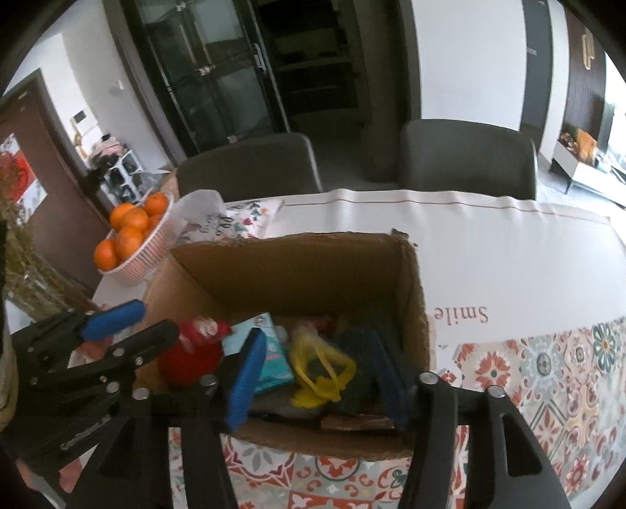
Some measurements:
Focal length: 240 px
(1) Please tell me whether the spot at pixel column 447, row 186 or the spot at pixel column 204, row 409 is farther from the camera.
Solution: The spot at pixel column 447, row 186
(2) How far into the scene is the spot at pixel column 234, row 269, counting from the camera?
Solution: About 23.2 centimetres
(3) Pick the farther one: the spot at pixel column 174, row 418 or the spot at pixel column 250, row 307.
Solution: The spot at pixel column 250, row 307
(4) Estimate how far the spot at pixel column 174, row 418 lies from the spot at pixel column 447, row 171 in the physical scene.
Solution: About 54.4 centimetres
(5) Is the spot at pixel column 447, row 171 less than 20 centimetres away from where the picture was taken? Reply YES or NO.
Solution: NO
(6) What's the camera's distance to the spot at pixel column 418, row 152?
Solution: About 41.3 centimetres
